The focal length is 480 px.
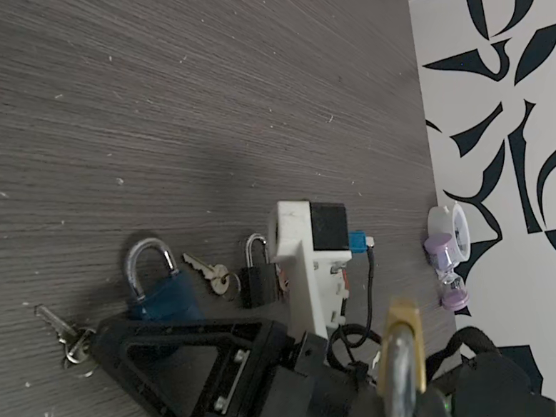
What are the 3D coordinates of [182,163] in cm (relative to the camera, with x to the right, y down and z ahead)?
(-6.0, -3.0, 35.0)

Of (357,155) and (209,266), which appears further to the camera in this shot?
(357,155)

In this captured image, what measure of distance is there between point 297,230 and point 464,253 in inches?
20.70

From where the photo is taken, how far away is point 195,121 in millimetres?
366

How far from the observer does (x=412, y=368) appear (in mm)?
92

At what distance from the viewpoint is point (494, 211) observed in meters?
0.774

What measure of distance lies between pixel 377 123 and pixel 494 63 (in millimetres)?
327

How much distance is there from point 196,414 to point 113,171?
0.136 metres

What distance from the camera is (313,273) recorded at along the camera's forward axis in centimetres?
29.2

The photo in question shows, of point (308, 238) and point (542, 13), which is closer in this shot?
point (308, 238)

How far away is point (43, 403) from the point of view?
26.7 centimetres

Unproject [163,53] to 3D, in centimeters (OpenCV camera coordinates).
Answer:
(-7.5, -10.2, 35.0)

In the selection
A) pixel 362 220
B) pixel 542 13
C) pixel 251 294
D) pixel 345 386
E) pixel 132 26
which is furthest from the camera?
pixel 542 13

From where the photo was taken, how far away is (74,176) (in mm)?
291

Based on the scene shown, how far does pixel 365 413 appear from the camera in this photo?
90 mm

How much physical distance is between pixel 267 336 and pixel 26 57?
0.183 m

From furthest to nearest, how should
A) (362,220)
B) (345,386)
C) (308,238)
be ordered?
1. (362,220)
2. (308,238)
3. (345,386)

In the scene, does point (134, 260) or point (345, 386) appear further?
point (134, 260)

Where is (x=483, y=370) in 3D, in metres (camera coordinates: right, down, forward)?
(0.100, 0.073, 0.224)

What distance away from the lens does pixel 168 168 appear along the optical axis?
1.116ft

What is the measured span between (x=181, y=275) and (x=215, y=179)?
0.078 meters

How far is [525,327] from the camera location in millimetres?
739

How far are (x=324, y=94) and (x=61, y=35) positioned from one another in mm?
283
